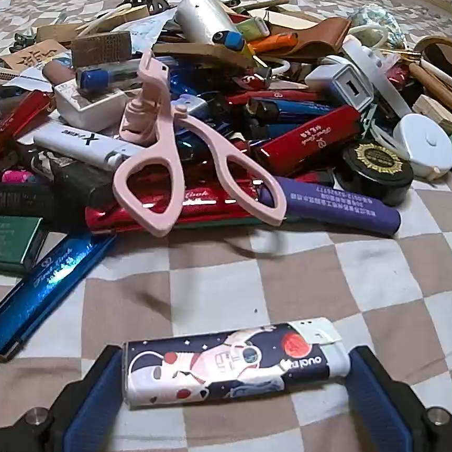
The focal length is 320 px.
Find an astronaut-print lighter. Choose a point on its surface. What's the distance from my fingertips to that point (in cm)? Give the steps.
Where the fingertips would meet: pixel (233, 348), depth ≈ 13.1 cm
Astronaut-print lighter: pixel (235, 362), depth ≈ 10.6 cm
Ahead = object depth - fingertip depth = 10.6 - 13.1 = -2.5 cm
Right of the fingertips ≈ 0.1 cm
Down from the fingertips ≈ -0.1 cm
Distance = sqrt(ahead^2 + right^2 + down^2) = sqrt((-2.5)^2 + 0.1^2 + (-0.1)^2) = 2.5 cm
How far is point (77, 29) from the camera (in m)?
0.26
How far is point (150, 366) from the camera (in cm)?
10.4
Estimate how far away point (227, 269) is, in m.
0.14
